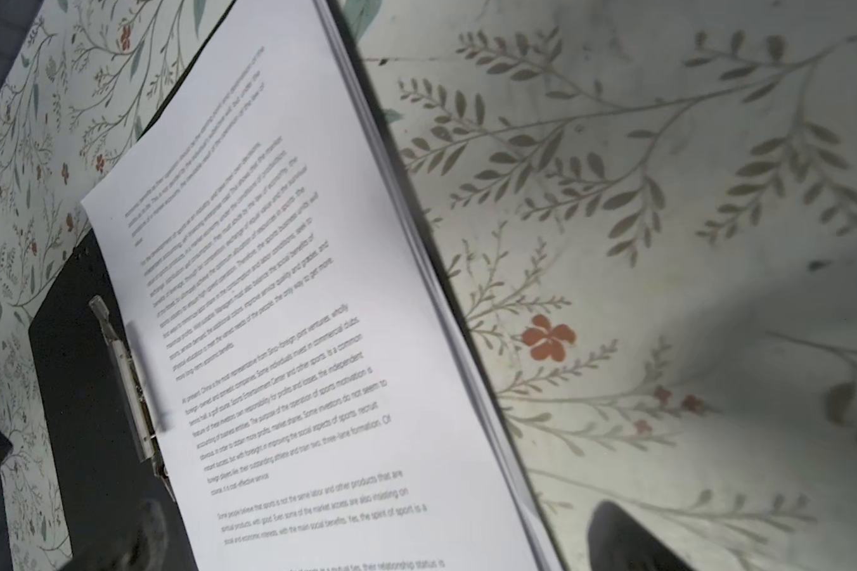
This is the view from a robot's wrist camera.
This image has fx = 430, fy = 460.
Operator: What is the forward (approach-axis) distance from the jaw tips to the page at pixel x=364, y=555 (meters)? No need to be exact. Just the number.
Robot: 0.05
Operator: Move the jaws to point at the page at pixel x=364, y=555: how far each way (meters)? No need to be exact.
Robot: left: 0.00 / down: 0.09
